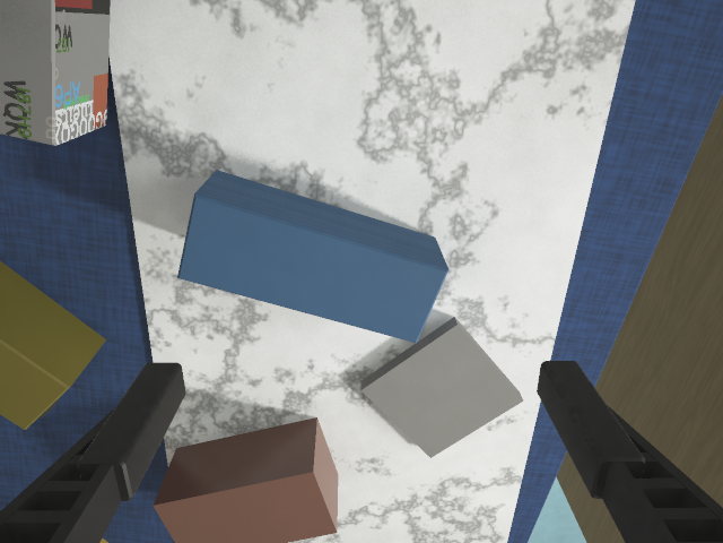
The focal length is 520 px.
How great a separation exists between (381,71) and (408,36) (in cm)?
1.8

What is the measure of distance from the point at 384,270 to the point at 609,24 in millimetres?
139

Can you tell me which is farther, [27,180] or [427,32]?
[27,180]

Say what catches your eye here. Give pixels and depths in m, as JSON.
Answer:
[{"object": "tile", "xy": [441, 388], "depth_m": 0.286}, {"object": "block", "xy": [311, 257], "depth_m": 0.217}]

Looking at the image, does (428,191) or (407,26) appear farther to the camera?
(428,191)

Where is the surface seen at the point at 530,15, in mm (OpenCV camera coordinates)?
(70, -106, 217)

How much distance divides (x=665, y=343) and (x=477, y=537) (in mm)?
539

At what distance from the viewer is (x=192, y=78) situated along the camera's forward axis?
0.22 meters

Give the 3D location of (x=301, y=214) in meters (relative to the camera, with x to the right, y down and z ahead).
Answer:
(-0.026, -0.024, 0.223)

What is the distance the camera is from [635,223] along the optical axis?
260mm

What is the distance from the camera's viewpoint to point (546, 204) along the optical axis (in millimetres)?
252

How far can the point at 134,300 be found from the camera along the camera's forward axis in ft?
0.89

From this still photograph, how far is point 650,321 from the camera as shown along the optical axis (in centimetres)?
78.7

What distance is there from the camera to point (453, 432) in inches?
11.78

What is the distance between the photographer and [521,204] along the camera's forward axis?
25.1 cm

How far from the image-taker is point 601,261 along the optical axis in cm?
26.8

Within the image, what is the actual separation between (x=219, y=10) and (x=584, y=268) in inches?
8.24

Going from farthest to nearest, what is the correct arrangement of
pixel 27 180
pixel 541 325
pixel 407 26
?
1. pixel 541 325
2. pixel 27 180
3. pixel 407 26
